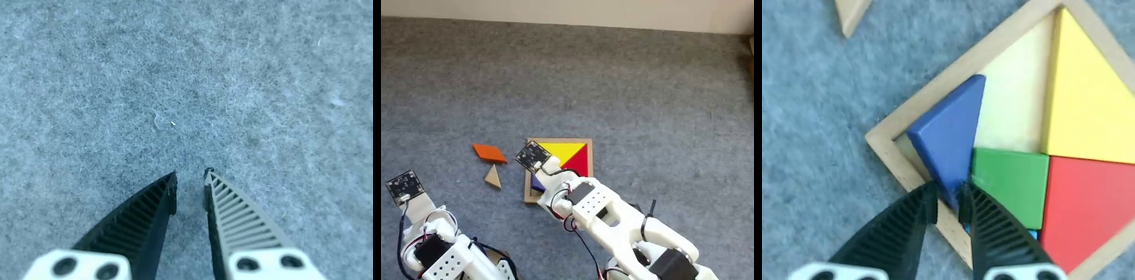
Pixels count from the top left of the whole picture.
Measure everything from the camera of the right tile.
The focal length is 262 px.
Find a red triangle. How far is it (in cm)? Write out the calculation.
Location: (1088, 210)
Edges: (1083, 260), (1094, 161)
Size in pixels = sqrt((1094 - 1083)**2 + (260 - 161)**2) = 100 px
Physical size ~ 4.9 cm
Distance = focal length * physical size / size in pixels = 262 * 4.9 / 100 = 12.8 cm
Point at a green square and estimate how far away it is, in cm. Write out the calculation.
Location: (1009, 178)
Edges: (974, 184), (1045, 193)
Size in pixels = sqrt((1045 - 974)**2 + (193 - 184)**2) = 72 px
Physical size ~ 3.5 cm
Distance = focal length * physical size / size in pixels = 262 * 3.5 / 72 = 12.7 cm
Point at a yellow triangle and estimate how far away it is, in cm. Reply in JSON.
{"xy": [1088, 105], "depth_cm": 12.7}
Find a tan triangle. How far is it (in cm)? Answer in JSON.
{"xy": [851, 15], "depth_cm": 12.4}
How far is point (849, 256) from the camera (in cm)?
8.0
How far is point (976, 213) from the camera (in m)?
0.103
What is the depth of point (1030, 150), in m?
0.135
